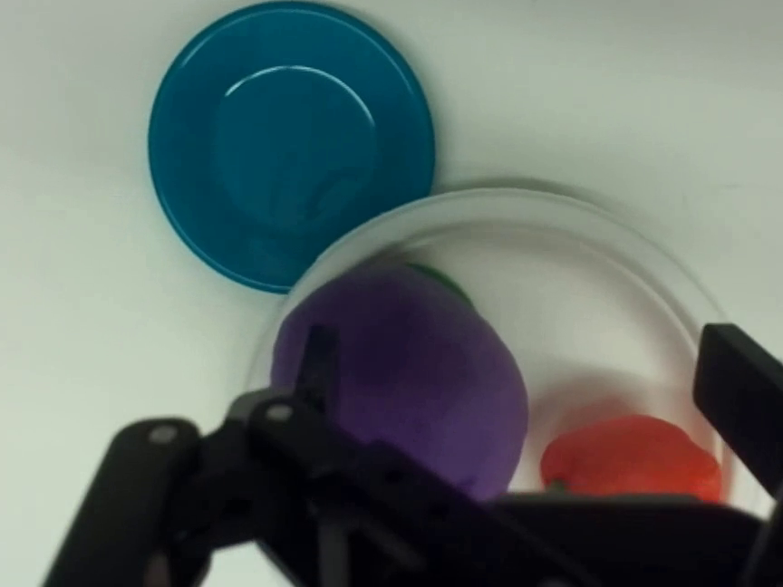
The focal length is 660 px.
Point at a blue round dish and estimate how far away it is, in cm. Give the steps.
Position in the image: (294, 143)
Edges: (166, 215), (400, 53)
Span in the image = √((400 - 166)² + (215 - 53)²) = 285 px
Physical span ≈ 9.9 cm
Depth = focal length × physical span / span in the image = 660 × 9.9 / 285 = 22.9 cm
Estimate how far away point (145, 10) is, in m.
0.236
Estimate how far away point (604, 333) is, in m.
0.238
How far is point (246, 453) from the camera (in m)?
0.113
